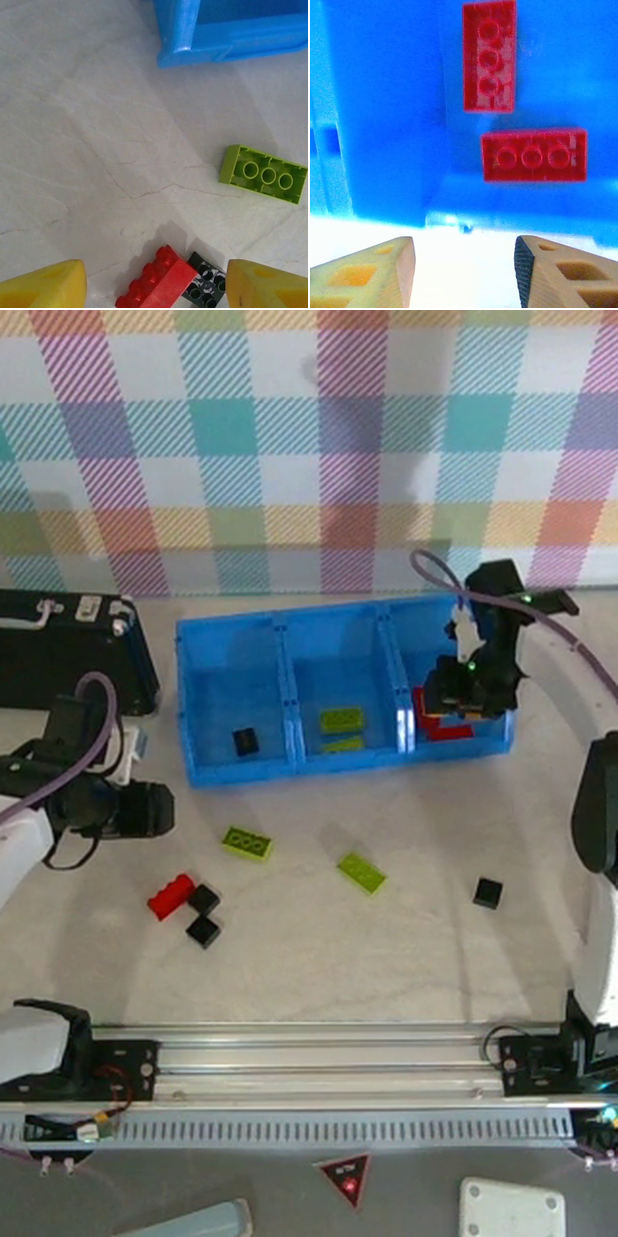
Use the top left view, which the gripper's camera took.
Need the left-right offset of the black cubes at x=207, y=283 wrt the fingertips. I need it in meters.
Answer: 0.041 m right
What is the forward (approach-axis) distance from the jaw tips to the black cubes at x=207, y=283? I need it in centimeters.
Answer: 8.3 cm
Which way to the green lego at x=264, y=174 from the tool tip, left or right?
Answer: Right
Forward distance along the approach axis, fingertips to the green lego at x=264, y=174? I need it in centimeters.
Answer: 13.0 cm
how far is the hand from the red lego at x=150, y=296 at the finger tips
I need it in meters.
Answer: 0.109 m
